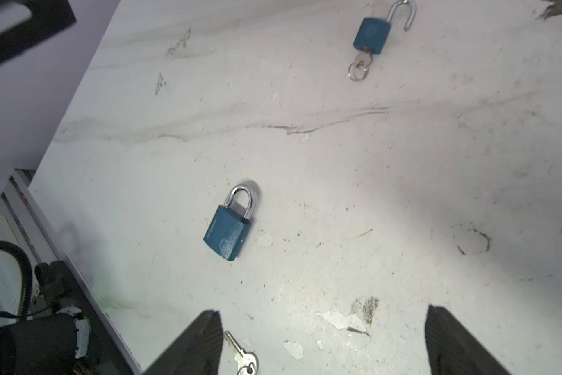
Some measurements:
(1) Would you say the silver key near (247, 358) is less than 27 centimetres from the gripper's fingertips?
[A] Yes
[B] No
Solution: A
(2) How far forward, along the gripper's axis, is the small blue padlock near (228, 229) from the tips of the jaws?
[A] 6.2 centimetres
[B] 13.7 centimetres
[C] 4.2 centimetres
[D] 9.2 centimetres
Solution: B
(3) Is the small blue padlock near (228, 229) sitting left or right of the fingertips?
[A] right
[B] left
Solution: B
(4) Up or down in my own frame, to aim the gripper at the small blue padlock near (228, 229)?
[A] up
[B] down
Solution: B
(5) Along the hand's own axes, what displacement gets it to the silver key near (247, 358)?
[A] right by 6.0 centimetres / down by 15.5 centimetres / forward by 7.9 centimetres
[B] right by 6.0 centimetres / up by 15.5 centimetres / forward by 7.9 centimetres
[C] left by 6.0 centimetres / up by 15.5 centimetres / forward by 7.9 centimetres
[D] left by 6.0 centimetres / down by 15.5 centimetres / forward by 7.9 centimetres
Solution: D
